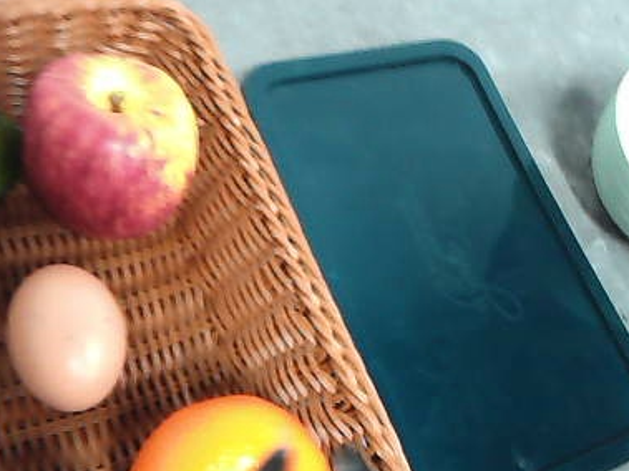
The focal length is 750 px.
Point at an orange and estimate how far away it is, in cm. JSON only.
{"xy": [208, 448], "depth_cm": 26.7}
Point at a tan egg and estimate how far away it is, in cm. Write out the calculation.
Position in the image: (63, 315)
Endpoints: (66, 266), (66, 410)
Size in the image = 410 - 266 = 144 px
Actual size ≈ 5.7 cm
Depth = focal length * actual size / size in the image = 750 * 5.7 / 144 = 29.7 cm
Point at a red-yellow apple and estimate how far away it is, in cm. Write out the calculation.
Position in the image: (112, 131)
Endpoints: (106, 235), (115, 56)
Size in the image = sqrt((115 - 106)^2 + (235 - 56)^2) = 179 px
Actual size ≈ 7.4 cm
Depth = focal length * actual size / size in the image = 750 * 7.4 / 179 = 31.0 cm
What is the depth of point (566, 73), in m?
0.51
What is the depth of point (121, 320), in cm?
30.4
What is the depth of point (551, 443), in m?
0.39
